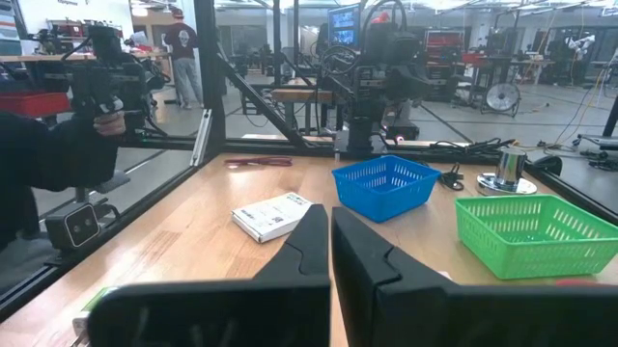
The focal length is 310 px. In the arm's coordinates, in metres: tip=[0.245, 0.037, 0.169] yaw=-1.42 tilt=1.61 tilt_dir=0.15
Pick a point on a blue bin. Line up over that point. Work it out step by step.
Blue bin: at (377, 197)
Going straight down, the gripper lands: below the image
Offset right in the image: about 0.089 m
Offset up in the image: about 0.319 m
Image right, in the arm's axes = (cos(yaw), sin(yaw)) = (cos(-1.42), sin(-1.42)) = (0.150, -0.989)
Image up, in the arm's axes = (-sin(yaw), cos(yaw)) = (0.989, 0.150)
Move = offset right * image right + offset up * image up = 0.089 * (0.150, -0.989) + 0.319 * (0.989, 0.150) = (0.329, -0.040) m
New position = tip + move = (0.245, 0.037) + (0.329, -0.040) = (0.574, -0.003) m
Distance to move = sqrt(0.329^2 + (-0.040)^2) = 0.331 m
Lined up to begin with (within 0.02 m)? 0.331 >= 0.02, so no
